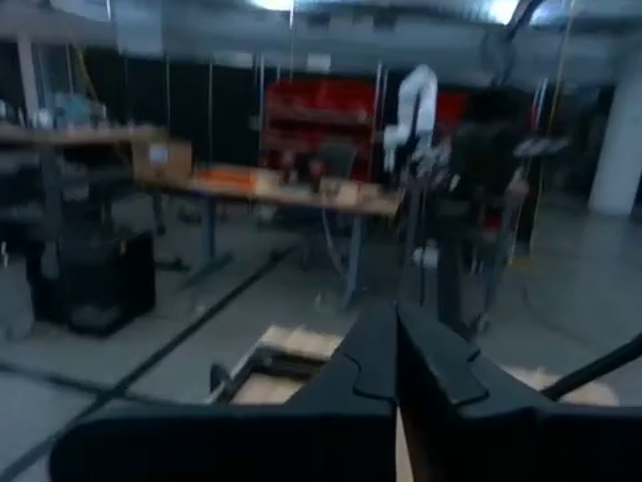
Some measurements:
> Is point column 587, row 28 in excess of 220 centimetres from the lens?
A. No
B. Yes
B.
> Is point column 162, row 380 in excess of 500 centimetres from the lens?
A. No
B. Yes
A.
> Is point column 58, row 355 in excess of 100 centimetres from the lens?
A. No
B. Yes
B.
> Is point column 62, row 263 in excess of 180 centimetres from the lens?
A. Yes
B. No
A.
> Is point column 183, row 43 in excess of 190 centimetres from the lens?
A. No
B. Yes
B.
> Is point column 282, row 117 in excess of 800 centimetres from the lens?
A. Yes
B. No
B.
